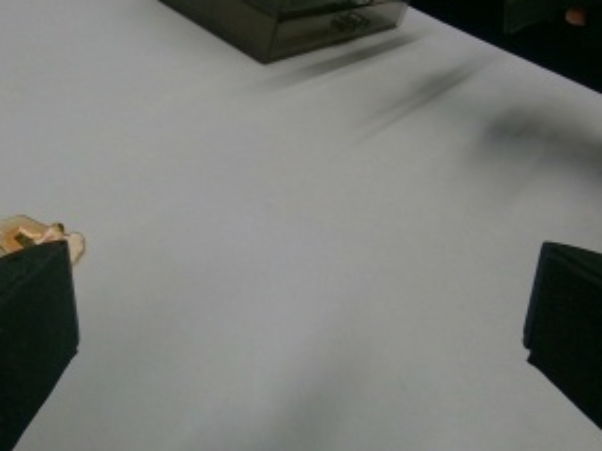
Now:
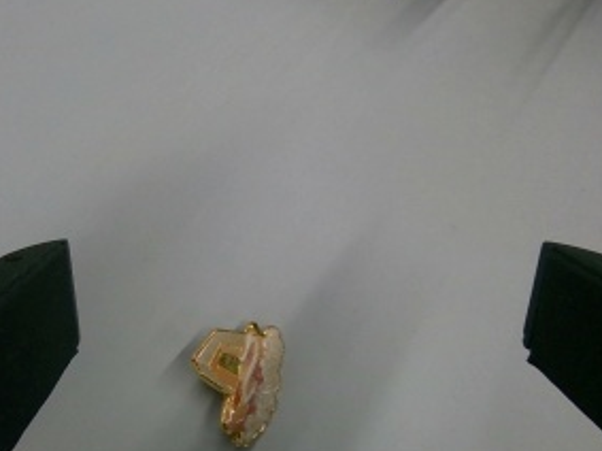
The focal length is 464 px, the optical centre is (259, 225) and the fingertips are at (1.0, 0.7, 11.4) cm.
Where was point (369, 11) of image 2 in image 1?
[245, 73]
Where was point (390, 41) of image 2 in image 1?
[257, 94]
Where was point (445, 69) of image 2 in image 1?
[297, 116]
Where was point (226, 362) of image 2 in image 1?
[21, 241]
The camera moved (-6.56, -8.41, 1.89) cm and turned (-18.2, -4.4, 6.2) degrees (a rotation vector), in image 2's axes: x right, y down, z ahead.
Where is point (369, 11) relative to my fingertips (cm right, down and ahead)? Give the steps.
Same point in image 1: (245, 73)
Lens distortion: small
With the camera's turn undone = (245, 73) rotated by (18.2, 4.4, -6.2) degrees = (253, -115)
Disparity in y = -115 − 11 = -126 px
Pixels from centre = -115 − 225 = -340 px
Depth = (focal length × move down − pixels from centre × move ahead) ÷ disparity = (464 × (-8.41) − (-340) × 1.89) ÷ (-126) = (-3902.24 − (-642.6)) ÷ (-126) = -3259.64 ÷ (-126) = 25.9 cm
Right of the camera ≈ 6.2 cm
Down from the camera ≈ -12.1 cm
Offset = (right, down, depth) − fingertips = (6.2, -12.1, 25.9) − (1.0, 0.7, 11.4) = (5.2, -12.8, 14.5) cm
Would the fingertips close on that exact spot? no
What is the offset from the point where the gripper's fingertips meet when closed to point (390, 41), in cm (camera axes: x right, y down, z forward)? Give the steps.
Same point in image 1: (257, 94)
Lens distortion: small
With the camera's turn undone = (257, 94) rotated by (18.2, 4.4, -6.2) degrees = (270, -89)
Disparity in y = -89 − 41 = -130 px
Pixels from centre = -89 − 225 = -314 px
Depth = (focal length × move down − pixels from centre × move ahead) ÷ disparity = (464 × (-8.41) − (-314) × 1.89) ÷ (-130) = (-3902.24 − (-593.46)) ÷ (-130) = -3308.78 ÷ (-130) = 25.5 cm
Right of the camera = (x − centre x) × depth ÷ focal length = (390 − 259) × 25.5 ÷ 464 = 7.2 cm
Down from the camera = (y − centre y) × depth ÷ focal length = (41 − 225) × 25.5 ÷ 464 = -10.1 cm
Offset = (right, down, depth) − fingertips = (7.2, -10.1, 25.5) − (1.0, 0.7, 11.4) = (6.2, -10.8, 14.1) cm
Would the fingertips close on that exact spot? no
